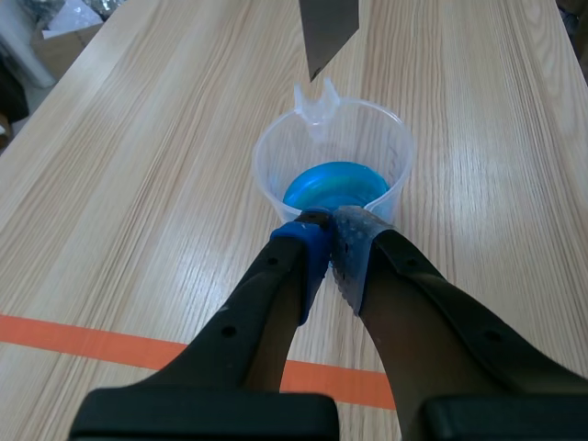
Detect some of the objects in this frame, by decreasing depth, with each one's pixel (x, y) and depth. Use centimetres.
cardboard box: [58, 52], 178.2 cm
blue round object: [331, 186], 26.2 cm
clear plastic cup: [332, 128], 24.3 cm
orange tape strip: [370, 389], 21.6 cm

